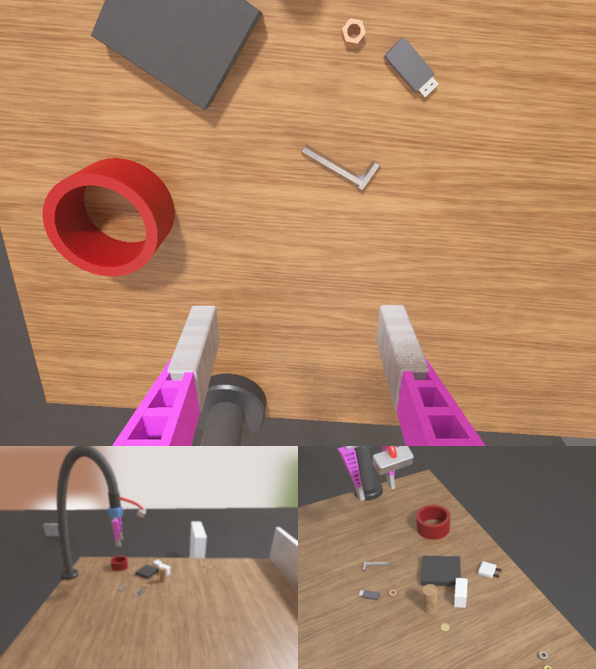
In the real scene, the nut at (358, 25) and the plug at (411, 67) are separated by 5.3 cm, point to point.
In the depth comparison of the plug at (411, 67) and the point at (36, 391), the closer one is the plug at (411, 67).
The hex key at (342, 169) and the box at (180, 40) are 16.5 cm apart.
The distance of the point at (580, 398) from the point at (117, 263) is about 54.1 cm.
Of the hex key at (342, 169) and the nut at (358, 25), the more remote from the camera is the hex key.
Of the box at (180, 40) and the point at (526, 322), the one in front from the camera's view is the box at (180, 40).
In this image, the depth of the point at (417, 181) is roughly 35.7 cm.
In the real scene, the point at (80, 307) and the point at (36, 391) are separated by 151.1 cm, point to point.
